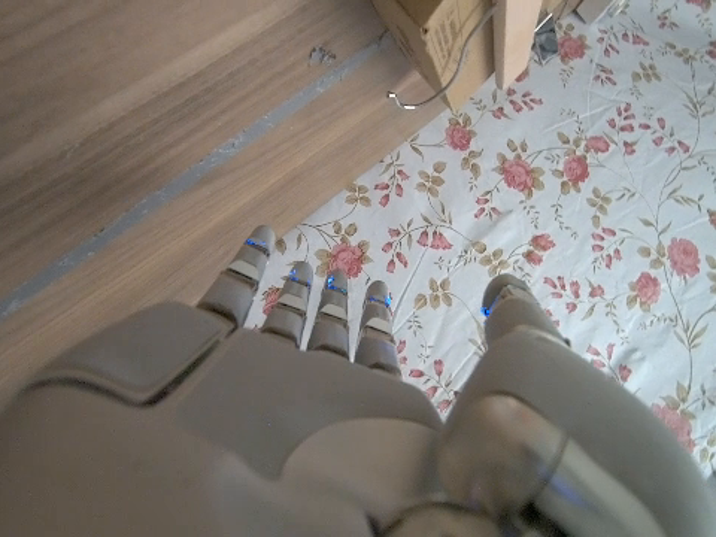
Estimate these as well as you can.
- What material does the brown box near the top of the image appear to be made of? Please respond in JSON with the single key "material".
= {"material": "cardboard"}
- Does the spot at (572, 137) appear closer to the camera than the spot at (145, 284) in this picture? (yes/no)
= no
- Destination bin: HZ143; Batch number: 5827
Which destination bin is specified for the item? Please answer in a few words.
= Bin HZ143.
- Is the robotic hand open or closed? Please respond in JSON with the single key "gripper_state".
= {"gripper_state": "open"}
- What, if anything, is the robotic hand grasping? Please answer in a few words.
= It is grasping nothing.
